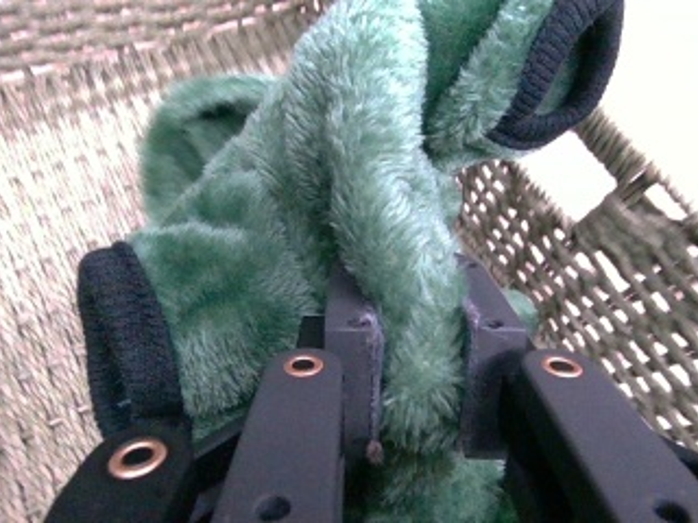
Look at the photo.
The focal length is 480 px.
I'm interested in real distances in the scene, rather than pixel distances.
Estimate the distance that separates pixel column 448, row 332 and pixel column 603, row 310. 5.8 in
Compute the depth of pixel column 273, row 186 in camera coordinates. 4.3 in
Depth of pixel column 555, row 365 from the viewer? 2.9 in
depth check: pixel column 603, row 310 beyond pixel column 186, row 415? Yes
